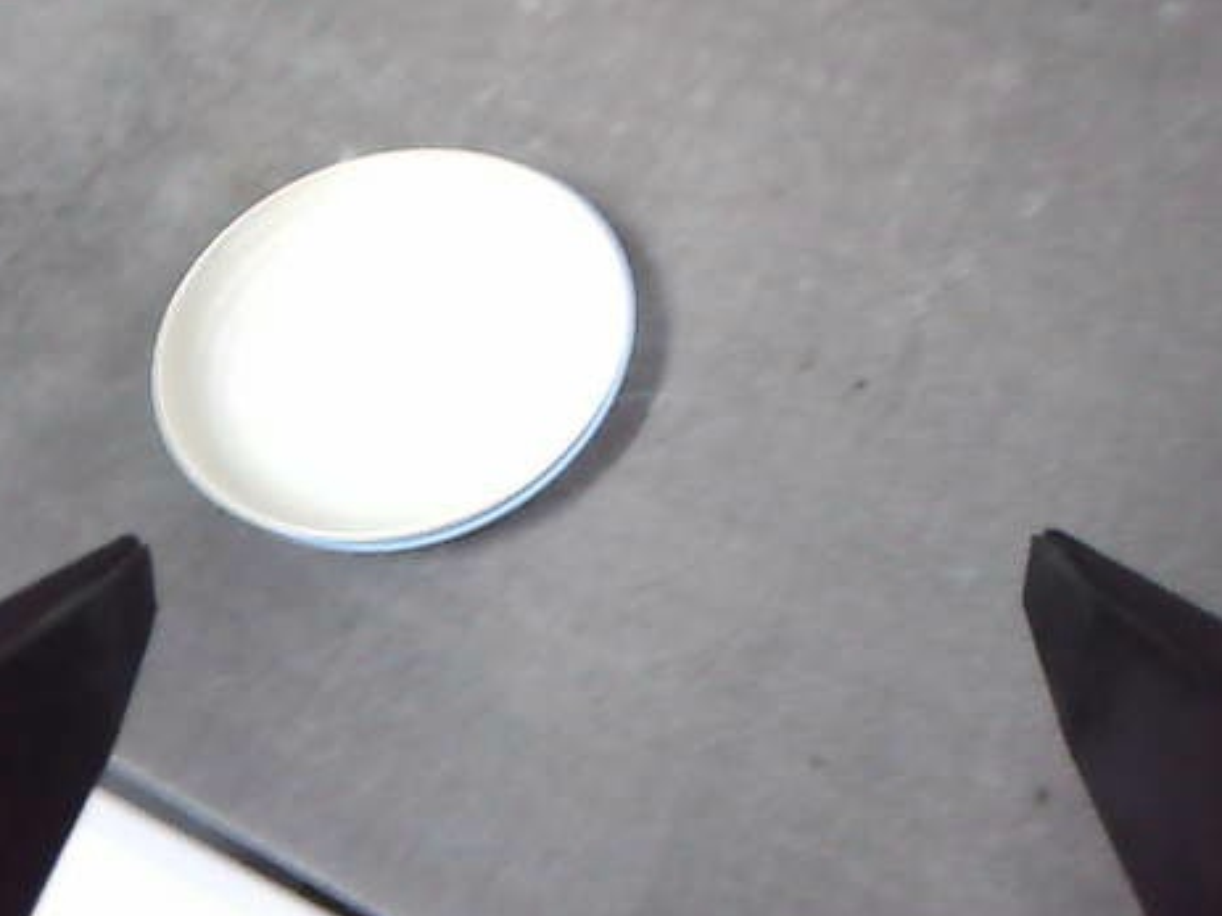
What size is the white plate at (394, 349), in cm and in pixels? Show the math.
Actual size ≈ 21.7 cm
Opposite edges: (157, 348), (629, 348)
Size in pixels = 629 - 157 = 472 px
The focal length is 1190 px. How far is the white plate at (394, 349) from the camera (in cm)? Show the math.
Distance from the camera = focal length · actual size / size in pixels = 1190 · 21.7 / 472 = 54.7 cm
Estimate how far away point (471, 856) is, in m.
0.42
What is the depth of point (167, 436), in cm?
51.0
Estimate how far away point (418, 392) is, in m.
0.52
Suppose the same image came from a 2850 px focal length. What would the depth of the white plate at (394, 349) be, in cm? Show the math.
Distance from the camera = focal length · actual size / size in pixels = 2850 · 21.7 / 472 = 131.0 cm
